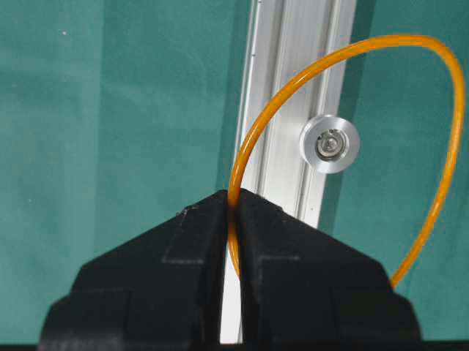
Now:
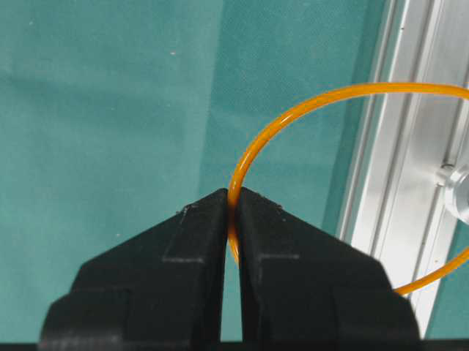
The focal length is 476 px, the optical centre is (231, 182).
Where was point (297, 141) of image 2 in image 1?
[185, 108]
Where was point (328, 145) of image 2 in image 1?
[214, 110]
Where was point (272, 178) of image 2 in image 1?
[167, 143]
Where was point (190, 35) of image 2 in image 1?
[78, 16]
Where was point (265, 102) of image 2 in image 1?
[153, 73]
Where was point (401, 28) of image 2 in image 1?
[259, 1]
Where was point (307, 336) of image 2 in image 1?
on the gripper
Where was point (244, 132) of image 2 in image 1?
[136, 102]
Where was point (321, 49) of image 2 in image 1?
[198, 24]
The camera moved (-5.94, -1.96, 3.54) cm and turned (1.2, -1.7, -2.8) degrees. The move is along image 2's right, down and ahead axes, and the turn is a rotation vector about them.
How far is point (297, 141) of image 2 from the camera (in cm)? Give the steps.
Match in image 1: (185, 108)
Lens distortion: small
With the camera's turn undone = (185, 108) rotated by (-1.2, 1.7, 2.8) degrees = (203, 117)
Parallax in x = 203 - 297 = -94 px
Pixels from centre = 203 - 231 = -28 px
Depth = (focal length × move right - pixels from centre × move ahead) / parallax = (476 × (-5.94) - (-28) × 3.54) / (-94) = (-2827.44 - (-99.12)) / (-94) = -2728.32 / (-94) = 29.0 cm
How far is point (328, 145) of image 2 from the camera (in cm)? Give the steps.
Match in image 1: (214, 110)
Lens distortion: small
With the camera's turn undone = (214, 110) rotated by (-1.2, 1.7, 2.8) degrees = (231, 120)
Parallax in x = 231 - 328 = -97 px
Pixels from centre = 231 - 231 = 0 px
Depth = (focal length × move right - pixels from centre × move ahead) / parallax = (476 × (-5.94) - 0 × 3.54) / (-97) = (-2827.44 - 0) / (-97) = -2827.44 / (-97) = 29.1 cm
